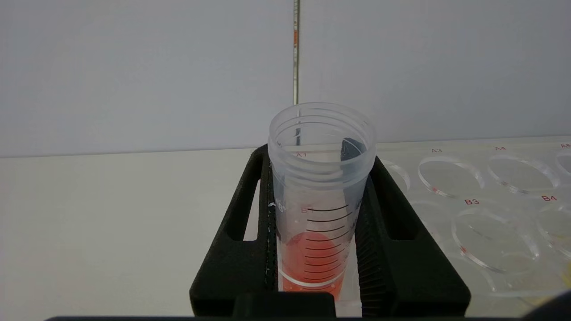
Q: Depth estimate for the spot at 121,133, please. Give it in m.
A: Its depth is about 0.257 m.
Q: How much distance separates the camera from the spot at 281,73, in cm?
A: 22.7 cm, roughly.
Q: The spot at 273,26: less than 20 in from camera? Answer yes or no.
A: yes
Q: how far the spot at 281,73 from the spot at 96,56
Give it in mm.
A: About 137 mm.
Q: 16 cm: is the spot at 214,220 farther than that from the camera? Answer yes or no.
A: yes
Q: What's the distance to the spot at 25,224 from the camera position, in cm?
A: Its depth is about 20.8 cm.
